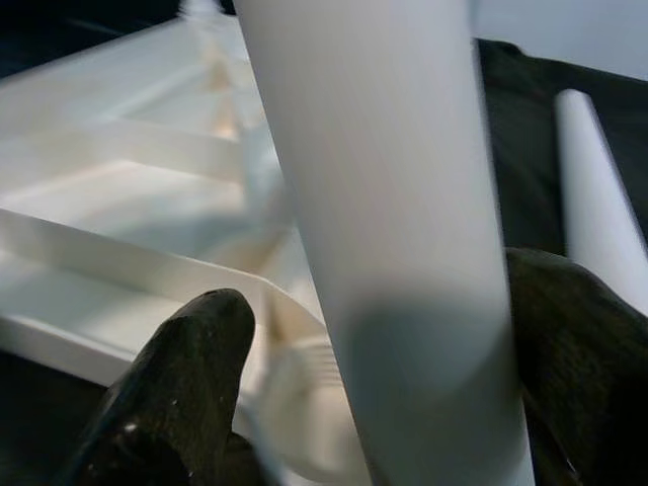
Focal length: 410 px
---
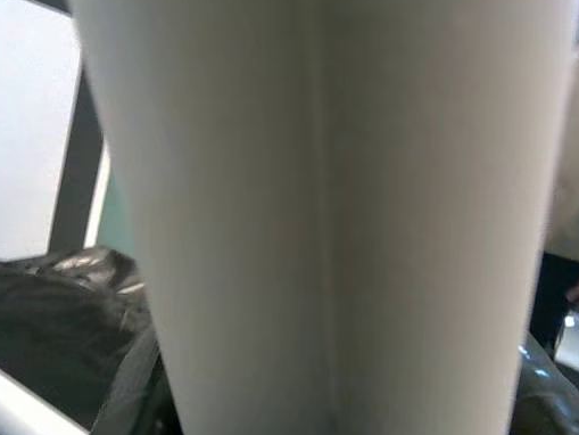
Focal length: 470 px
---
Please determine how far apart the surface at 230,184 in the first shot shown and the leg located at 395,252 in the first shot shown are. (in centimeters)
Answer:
About 22.7 cm
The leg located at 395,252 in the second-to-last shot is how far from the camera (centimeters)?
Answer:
About 6.8 cm
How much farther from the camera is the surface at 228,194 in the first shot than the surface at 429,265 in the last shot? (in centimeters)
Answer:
22.2 cm
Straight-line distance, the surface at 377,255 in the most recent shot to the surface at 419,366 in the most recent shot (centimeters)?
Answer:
About 1.6 cm
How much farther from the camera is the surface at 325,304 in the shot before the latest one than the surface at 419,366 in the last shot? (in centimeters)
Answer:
2.3 cm
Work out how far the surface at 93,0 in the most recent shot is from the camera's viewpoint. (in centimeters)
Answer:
About 4.4 cm
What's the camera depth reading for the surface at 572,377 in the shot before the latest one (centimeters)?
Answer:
About 6.3 cm
